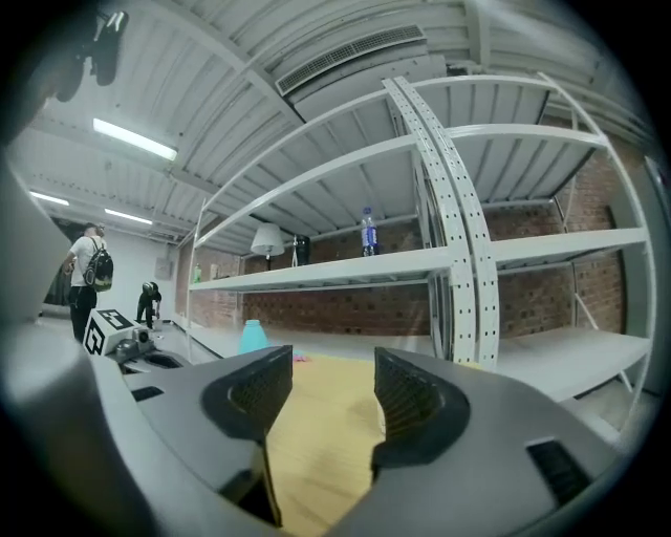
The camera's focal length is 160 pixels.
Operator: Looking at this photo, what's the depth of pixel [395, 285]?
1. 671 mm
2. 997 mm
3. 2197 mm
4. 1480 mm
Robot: 2
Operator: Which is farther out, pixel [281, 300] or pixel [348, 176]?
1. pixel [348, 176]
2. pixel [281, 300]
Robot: 2
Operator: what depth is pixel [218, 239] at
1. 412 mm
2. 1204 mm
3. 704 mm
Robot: 2
